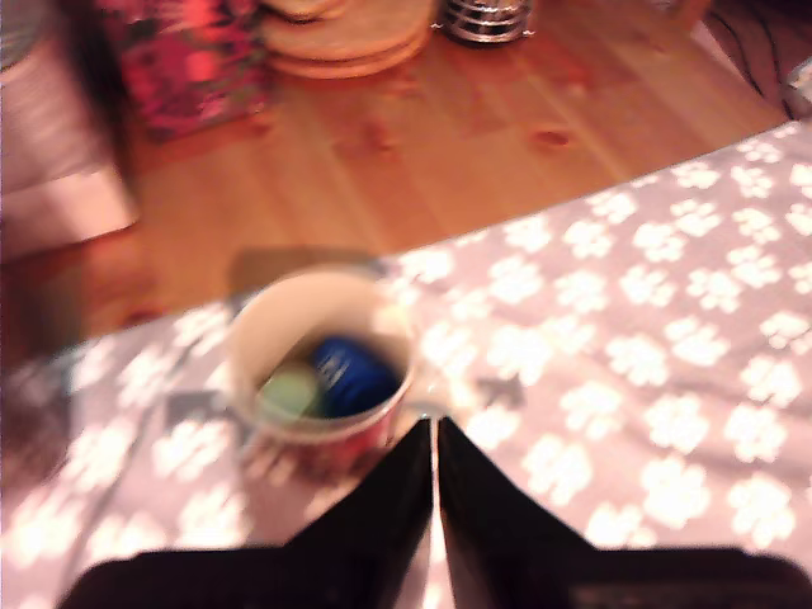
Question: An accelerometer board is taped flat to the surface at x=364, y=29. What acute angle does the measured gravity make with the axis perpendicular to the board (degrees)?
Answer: 5

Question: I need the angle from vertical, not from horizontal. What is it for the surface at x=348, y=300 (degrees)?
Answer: 9

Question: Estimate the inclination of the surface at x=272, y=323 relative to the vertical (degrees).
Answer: 7

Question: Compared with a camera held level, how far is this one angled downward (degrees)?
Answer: 55

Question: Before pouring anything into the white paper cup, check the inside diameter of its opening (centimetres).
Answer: 8

